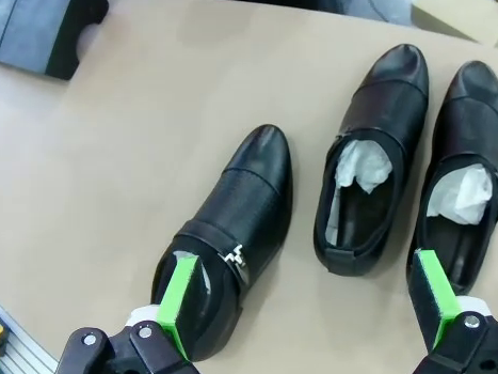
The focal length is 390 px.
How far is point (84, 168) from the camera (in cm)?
51.2
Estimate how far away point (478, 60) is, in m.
0.443
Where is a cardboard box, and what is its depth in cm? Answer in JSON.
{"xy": [449, 8], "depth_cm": 124.9}
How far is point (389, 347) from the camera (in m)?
0.356
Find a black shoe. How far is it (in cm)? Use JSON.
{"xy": [236, 232], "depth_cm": 36.2}
